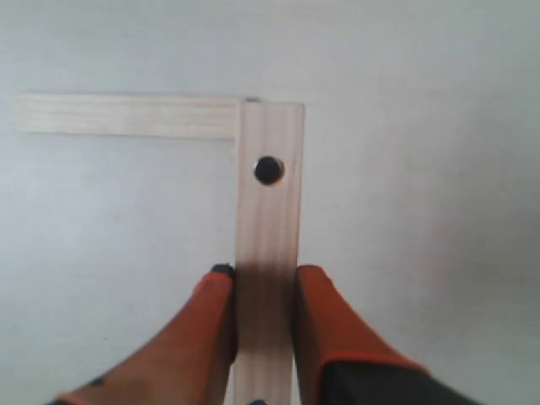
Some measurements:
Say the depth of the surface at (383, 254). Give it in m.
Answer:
0.187 meters
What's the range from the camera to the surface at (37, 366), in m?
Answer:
0.211 meters
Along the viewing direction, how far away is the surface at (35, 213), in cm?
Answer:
20.2 centimeters
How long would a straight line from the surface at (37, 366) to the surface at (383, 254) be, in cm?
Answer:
18.0 centimeters
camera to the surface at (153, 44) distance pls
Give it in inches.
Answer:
7.4 inches
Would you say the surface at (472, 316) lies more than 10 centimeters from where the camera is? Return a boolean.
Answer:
true
